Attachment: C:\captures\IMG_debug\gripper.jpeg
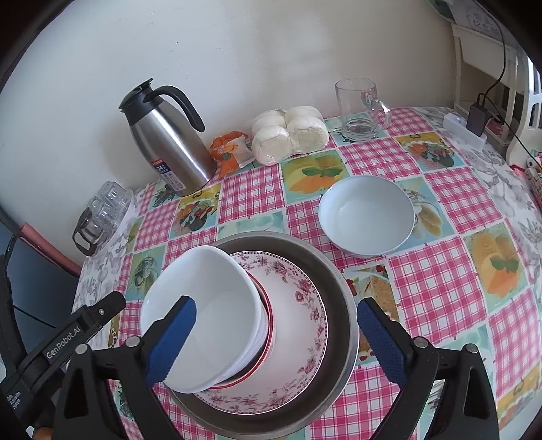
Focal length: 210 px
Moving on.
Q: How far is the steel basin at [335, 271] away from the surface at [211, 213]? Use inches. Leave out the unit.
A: 10.9
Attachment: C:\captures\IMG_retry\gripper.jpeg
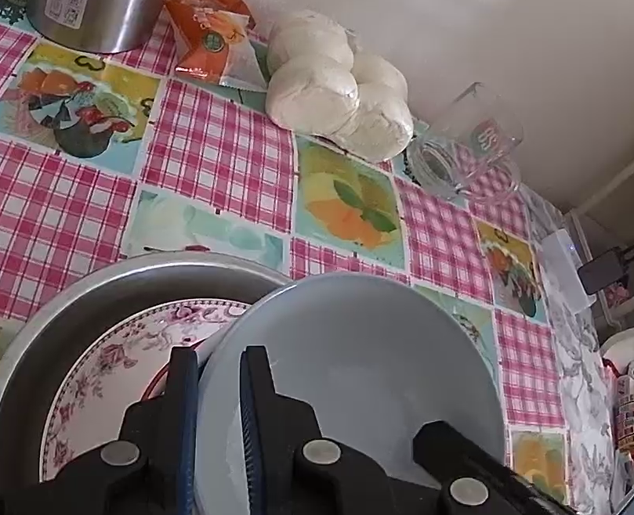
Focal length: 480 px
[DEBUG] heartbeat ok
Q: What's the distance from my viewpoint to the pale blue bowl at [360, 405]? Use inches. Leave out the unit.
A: 6.8
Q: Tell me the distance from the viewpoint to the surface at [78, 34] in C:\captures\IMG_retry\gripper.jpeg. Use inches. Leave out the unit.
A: 13.2
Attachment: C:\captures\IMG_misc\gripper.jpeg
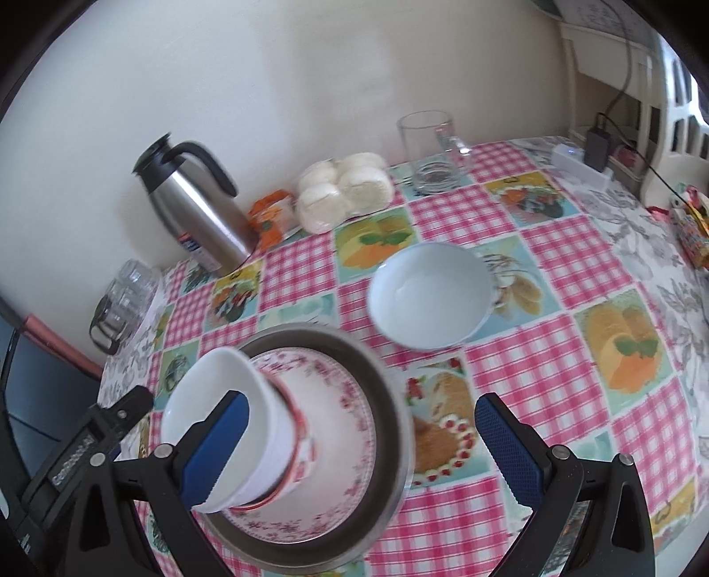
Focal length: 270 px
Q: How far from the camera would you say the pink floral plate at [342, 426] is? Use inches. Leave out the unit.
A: 8.6
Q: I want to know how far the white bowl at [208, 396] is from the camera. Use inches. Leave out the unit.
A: 6.9
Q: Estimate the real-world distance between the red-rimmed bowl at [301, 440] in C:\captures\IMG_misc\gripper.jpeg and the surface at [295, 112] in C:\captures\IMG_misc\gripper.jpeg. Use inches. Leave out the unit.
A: 20.1
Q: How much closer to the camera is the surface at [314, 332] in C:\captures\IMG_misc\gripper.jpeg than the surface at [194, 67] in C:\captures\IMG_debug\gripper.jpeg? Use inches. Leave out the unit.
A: 3.3
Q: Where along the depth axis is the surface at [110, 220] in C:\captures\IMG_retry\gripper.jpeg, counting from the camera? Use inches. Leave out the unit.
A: 11.5
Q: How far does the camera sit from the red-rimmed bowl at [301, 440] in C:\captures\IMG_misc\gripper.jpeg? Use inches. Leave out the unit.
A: 6.5
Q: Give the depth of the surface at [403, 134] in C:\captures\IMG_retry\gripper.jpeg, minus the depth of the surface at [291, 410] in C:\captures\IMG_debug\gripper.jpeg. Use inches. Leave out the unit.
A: 12.1
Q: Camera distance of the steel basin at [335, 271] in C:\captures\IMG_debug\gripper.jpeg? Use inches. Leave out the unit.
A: 7.7
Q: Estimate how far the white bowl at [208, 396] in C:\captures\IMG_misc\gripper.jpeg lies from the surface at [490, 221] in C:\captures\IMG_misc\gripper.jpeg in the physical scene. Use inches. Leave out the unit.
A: 14.5
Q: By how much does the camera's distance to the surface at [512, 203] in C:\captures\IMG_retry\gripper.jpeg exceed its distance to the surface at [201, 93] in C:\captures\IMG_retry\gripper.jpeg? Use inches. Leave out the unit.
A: 9.2
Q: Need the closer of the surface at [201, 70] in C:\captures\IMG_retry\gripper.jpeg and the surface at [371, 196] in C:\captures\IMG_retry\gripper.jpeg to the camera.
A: surface at [201, 70] in C:\captures\IMG_retry\gripper.jpeg
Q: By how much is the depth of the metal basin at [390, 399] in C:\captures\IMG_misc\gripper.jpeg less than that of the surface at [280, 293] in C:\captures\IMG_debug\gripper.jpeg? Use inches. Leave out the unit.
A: 1.2
